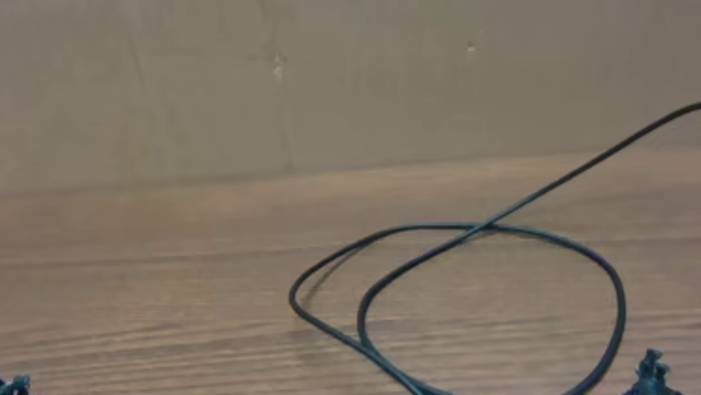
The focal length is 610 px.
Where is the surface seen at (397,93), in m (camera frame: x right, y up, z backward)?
(0.046, 0.104, -0.610)

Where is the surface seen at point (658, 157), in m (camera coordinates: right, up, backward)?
(0.285, 0.037, -0.572)

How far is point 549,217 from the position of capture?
50.3 cm

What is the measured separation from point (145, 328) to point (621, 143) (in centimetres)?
44.8

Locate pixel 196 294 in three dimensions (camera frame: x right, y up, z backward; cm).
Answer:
(-12.1, -7.6, -47.5)

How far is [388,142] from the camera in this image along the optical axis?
0.635 meters

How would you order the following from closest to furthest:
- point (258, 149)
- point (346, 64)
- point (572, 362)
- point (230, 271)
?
1. point (572, 362)
2. point (230, 271)
3. point (346, 64)
4. point (258, 149)

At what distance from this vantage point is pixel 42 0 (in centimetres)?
61.9

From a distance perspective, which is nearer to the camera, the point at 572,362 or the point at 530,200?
the point at 572,362

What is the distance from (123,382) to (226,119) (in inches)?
12.85

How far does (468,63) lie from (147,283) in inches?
14.03

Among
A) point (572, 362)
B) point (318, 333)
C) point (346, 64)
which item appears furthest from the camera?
point (346, 64)

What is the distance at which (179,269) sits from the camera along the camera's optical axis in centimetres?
51.2

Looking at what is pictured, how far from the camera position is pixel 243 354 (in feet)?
1.319

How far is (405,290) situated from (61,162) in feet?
1.545

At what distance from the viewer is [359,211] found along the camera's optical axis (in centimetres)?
55.8

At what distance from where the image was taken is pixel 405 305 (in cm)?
42.4

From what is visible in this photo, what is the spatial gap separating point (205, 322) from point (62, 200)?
0.350 m

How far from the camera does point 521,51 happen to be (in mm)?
577

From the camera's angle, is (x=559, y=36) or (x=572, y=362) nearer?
(x=572, y=362)

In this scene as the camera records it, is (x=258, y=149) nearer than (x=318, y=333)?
No

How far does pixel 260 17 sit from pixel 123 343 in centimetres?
33.4

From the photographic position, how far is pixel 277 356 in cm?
39.5
